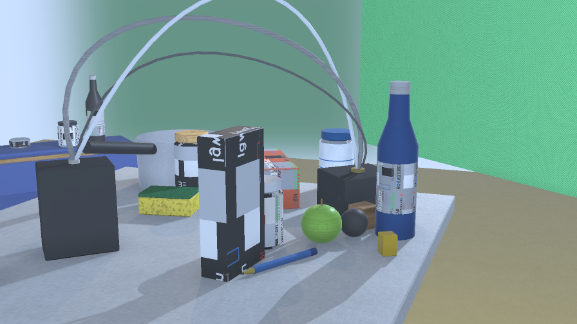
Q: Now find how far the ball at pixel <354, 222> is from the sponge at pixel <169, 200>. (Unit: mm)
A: 320 millimeters.
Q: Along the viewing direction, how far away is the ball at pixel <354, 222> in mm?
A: 951 millimeters.
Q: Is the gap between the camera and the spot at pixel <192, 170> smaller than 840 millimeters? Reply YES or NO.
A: NO.
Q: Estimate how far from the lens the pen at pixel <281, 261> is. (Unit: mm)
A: 853 millimeters.
